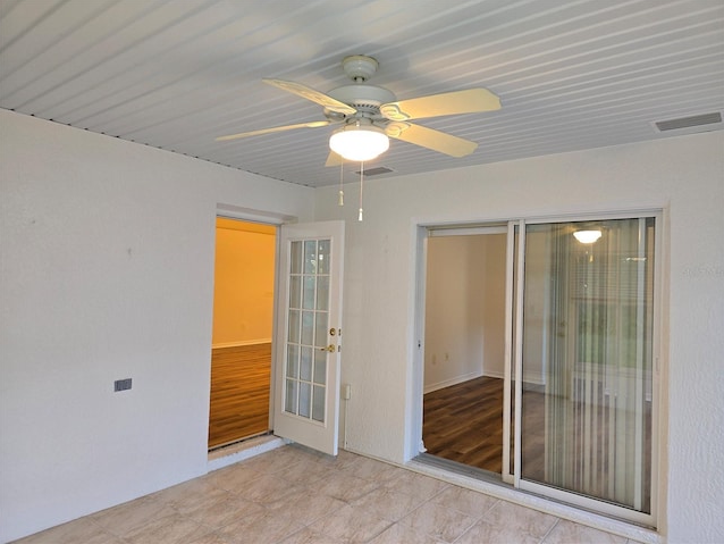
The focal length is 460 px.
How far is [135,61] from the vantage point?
207cm

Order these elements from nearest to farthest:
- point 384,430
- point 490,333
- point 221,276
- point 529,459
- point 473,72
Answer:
point 473,72, point 529,459, point 384,430, point 490,333, point 221,276

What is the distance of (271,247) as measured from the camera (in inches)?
418

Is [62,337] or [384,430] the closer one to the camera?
[62,337]

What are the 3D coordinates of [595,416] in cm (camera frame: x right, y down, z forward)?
(167, 103, 328)

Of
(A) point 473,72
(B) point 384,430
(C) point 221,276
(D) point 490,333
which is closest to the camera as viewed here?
(A) point 473,72

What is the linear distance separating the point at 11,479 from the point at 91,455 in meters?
0.44

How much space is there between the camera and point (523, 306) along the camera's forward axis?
3.56 metres

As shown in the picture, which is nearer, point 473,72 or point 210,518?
point 473,72

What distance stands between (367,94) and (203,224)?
2.33m

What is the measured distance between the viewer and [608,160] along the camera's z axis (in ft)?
10.3

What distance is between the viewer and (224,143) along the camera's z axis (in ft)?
10.8

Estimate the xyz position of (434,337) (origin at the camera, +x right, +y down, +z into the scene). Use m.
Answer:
(1.04, 0.95, 6.62)

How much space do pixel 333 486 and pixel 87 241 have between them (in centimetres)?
254

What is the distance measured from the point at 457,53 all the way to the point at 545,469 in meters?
3.01

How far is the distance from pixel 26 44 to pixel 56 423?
222 centimetres

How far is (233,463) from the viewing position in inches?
157

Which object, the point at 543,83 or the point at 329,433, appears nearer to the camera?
the point at 543,83

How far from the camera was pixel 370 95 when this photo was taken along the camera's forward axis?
6.17ft

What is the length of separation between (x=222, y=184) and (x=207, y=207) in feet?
0.86

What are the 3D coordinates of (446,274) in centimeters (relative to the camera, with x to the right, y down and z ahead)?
(129, 3, 698)

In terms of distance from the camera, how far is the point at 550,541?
287cm

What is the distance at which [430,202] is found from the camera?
3964 mm
